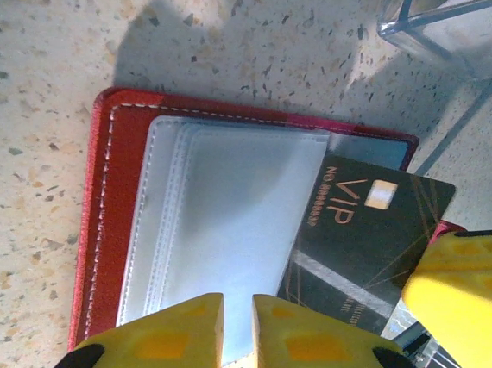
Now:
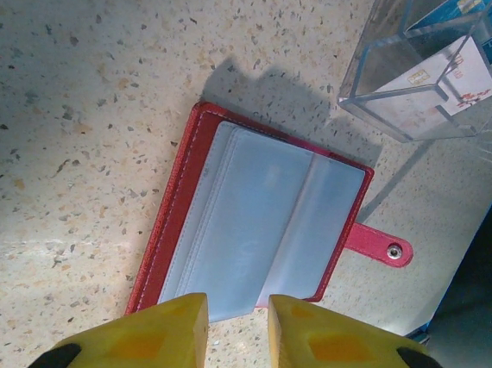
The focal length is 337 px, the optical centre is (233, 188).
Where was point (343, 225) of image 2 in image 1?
hidden
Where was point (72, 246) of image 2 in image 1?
out of view
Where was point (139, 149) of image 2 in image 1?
[44, 180]
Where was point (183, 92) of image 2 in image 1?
[105, 74]
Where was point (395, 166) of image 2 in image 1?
[449, 126]
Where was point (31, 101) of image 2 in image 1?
out of view
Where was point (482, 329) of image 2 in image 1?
out of view
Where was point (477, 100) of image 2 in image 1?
out of view
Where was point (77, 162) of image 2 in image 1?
out of view
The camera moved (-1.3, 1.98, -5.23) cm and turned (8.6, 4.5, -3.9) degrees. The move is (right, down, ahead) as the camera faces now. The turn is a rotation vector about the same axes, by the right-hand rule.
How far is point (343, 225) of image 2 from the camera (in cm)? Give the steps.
In image 1: hidden, so can't triangulate
Depth ≈ 22.9 cm
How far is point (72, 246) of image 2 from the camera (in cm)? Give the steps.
In image 1: out of view, so can't triangulate
Depth ≈ 11.8 cm
